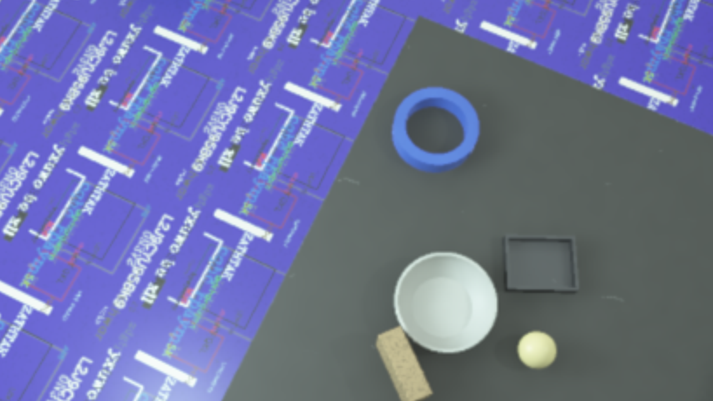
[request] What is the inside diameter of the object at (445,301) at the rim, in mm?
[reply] 107
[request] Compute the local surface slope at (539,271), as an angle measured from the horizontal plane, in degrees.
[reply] 0
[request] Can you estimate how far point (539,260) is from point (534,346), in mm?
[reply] 114
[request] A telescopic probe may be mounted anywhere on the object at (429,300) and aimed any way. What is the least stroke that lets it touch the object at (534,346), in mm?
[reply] 38
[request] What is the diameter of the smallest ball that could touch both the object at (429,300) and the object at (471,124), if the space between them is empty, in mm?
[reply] 113
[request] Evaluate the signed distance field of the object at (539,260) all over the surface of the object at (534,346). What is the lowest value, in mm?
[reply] 50
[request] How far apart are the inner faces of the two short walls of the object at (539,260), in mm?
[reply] 74
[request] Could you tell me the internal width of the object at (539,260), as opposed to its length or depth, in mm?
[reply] 58
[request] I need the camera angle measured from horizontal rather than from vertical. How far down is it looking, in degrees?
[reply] 69
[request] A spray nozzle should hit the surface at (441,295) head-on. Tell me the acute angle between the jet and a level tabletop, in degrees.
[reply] 90
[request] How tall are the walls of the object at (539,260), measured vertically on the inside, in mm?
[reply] 12
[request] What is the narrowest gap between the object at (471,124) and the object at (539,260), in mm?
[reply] 104
